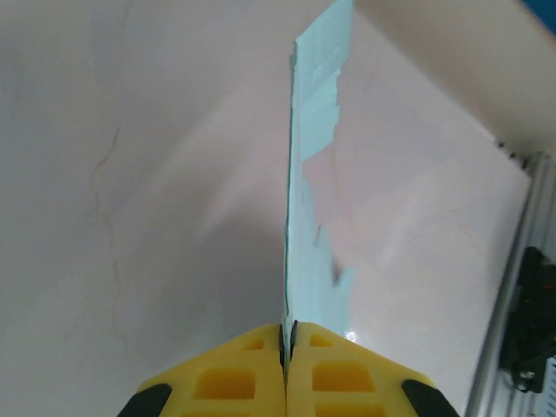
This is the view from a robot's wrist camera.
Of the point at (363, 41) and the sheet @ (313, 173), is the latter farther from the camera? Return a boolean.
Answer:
false
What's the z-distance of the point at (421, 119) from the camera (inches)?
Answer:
roughly 21.2 in
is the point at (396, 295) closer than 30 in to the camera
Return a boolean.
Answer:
true
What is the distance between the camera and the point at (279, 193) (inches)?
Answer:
roughly 15.8 in
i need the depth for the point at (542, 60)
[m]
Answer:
roughly 0.542 m
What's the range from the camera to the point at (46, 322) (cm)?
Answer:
roughly 28.3 cm
